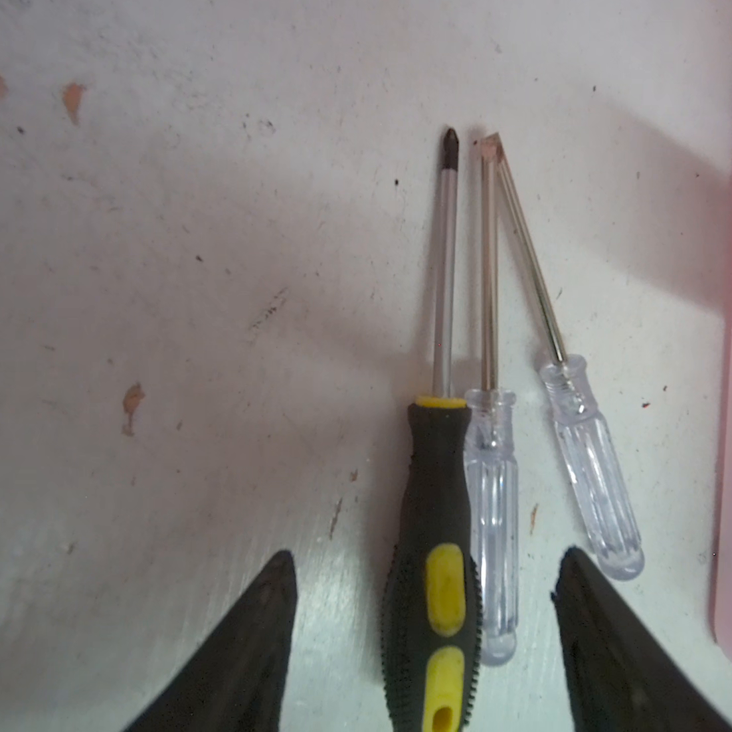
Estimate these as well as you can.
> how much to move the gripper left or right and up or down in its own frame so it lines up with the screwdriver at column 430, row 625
Right by 0.003 meters; down by 0.022 meters.
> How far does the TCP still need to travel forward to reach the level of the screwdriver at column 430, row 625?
Approximately 0.006 meters.
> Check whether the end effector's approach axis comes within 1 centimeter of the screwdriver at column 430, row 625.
No.
